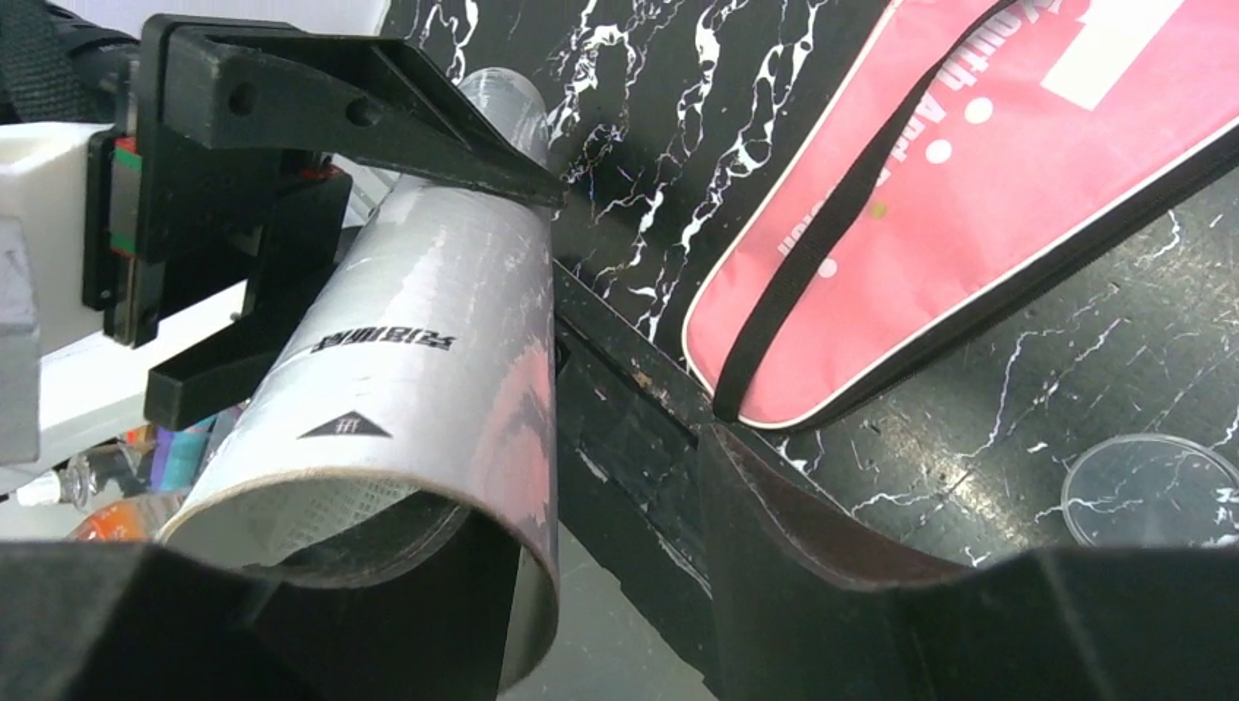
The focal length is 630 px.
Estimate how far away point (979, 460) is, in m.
0.318
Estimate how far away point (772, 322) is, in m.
0.356
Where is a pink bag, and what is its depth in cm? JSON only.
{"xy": [1060, 130], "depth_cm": 28.2}
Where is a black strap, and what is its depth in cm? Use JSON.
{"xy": [840, 211], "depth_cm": 33.3}
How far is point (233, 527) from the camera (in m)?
0.108
